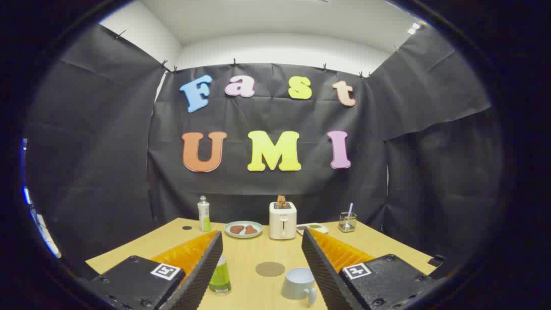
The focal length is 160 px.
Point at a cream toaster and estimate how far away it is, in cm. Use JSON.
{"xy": [283, 220], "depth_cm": 66.3}
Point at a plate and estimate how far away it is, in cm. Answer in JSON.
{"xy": [243, 229], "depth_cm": 76.5}
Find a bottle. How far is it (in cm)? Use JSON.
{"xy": [220, 278], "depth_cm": 25.0}
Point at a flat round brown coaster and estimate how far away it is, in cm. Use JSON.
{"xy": [270, 268], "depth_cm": 40.3}
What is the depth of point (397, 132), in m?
0.878
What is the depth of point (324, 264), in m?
0.080
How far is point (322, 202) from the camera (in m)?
0.994
